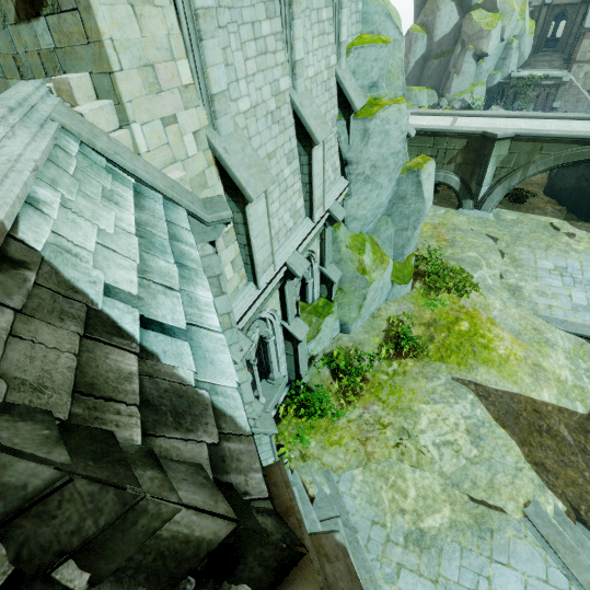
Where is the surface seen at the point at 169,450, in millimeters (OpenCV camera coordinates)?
(-672, 830, 1794)

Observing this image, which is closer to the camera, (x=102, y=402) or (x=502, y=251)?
(x=102, y=402)

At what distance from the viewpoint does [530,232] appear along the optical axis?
850 inches

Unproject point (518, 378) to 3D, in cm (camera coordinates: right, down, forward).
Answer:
(825, 313, 1319)

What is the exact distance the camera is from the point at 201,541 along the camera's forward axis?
1.50 m

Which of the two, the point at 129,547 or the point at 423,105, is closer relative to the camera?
the point at 129,547

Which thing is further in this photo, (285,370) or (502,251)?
(502,251)

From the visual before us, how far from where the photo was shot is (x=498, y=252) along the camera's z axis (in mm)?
20057

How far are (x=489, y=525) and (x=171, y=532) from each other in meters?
11.7

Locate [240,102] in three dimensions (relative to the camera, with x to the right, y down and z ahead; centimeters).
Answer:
(-109, -375, 703)

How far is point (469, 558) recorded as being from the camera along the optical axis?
925cm

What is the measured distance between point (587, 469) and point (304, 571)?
14.3 meters

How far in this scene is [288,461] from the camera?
1107 centimetres

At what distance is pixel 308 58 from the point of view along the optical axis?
929 cm

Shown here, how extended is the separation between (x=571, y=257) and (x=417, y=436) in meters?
14.8

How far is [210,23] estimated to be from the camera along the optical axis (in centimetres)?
571

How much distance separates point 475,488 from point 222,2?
1348 centimetres

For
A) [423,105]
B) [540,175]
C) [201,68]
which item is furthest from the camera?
[423,105]

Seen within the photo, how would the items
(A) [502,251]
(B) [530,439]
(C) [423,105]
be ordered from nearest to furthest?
(B) [530,439]
(A) [502,251]
(C) [423,105]

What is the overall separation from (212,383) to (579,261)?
22927 mm

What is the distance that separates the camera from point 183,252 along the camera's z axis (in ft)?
12.8

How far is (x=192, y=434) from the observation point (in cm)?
198

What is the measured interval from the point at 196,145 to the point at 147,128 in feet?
3.51
